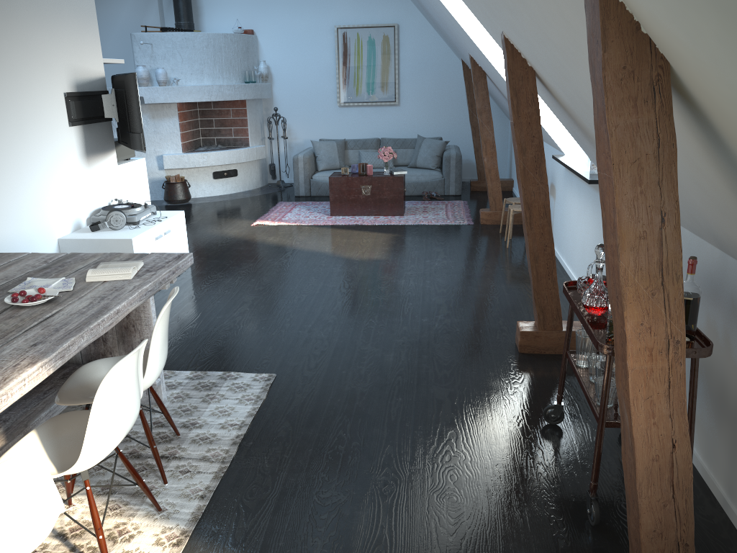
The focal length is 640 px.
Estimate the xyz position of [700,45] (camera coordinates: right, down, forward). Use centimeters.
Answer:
(64, -44, 122)

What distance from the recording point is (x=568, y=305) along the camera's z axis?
471cm

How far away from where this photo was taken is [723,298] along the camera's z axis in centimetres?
253

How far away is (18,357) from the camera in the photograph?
83.7 inches

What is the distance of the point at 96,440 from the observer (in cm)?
207

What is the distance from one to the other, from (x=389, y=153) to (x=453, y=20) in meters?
2.42

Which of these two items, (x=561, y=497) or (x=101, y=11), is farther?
(x=101, y=11)

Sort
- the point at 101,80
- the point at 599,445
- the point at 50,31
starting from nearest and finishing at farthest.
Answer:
the point at 599,445
the point at 50,31
the point at 101,80

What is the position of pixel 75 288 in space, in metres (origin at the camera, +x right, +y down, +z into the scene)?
(-1.30, 0.05, 2.83)

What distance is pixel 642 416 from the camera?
1.72 metres

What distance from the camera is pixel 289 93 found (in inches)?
401

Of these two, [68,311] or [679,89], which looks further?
[68,311]

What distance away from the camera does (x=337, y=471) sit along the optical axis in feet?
9.18

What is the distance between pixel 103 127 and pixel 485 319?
3.73 meters

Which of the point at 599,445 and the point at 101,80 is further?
the point at 101,80

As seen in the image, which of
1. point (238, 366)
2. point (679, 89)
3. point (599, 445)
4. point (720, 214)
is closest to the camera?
point (679, 89)

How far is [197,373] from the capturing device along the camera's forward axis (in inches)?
148

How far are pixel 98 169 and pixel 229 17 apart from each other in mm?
5355

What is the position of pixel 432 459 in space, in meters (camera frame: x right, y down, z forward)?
(0.29, 0.82, 2.87)

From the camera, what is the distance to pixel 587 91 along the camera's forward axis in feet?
8.45

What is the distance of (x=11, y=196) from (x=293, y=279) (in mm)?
2191

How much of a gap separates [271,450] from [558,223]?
3.91 m

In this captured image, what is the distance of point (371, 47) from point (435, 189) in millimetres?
2550
